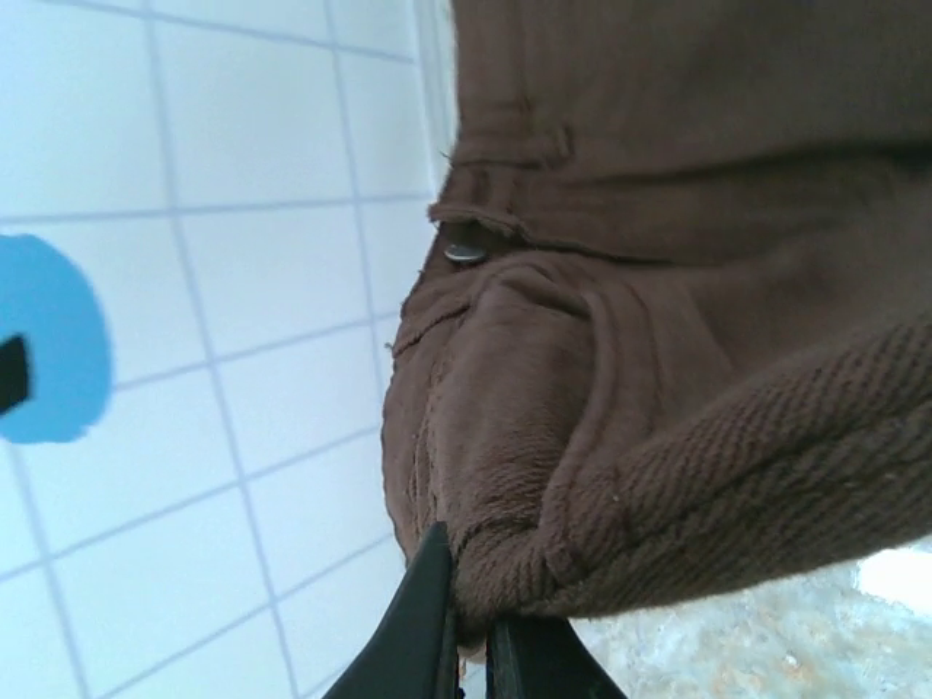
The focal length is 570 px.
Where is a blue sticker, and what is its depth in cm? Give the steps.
Position in the image: (50, 306)
Edge pixels: (56, 251), (56, 441)
Apparent span = 441 − 251 = 190 px
Actual span ≈ 7.8 cm
Depth = focal length × actual span / apparent span = 570 × 7.8 / 190 = 23.4 cm
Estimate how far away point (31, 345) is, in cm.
22.4
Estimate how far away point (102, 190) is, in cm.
24.0
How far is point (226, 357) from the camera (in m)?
0.282
